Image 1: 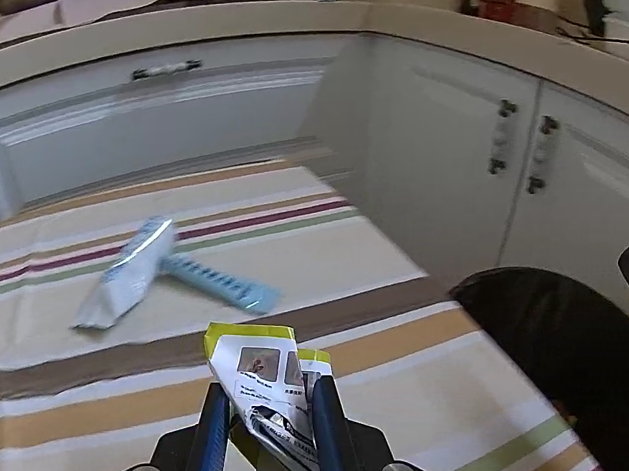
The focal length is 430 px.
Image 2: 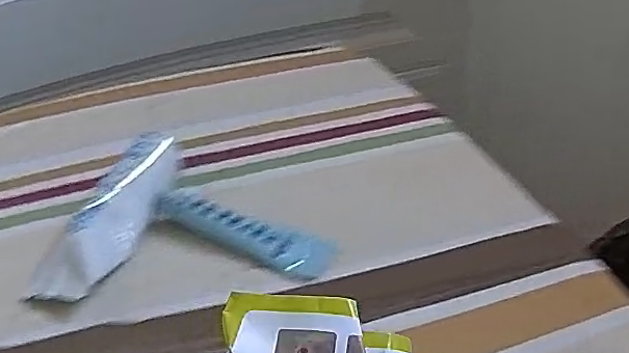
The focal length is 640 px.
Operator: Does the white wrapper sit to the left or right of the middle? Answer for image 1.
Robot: left
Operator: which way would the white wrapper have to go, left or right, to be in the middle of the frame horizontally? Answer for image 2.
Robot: right
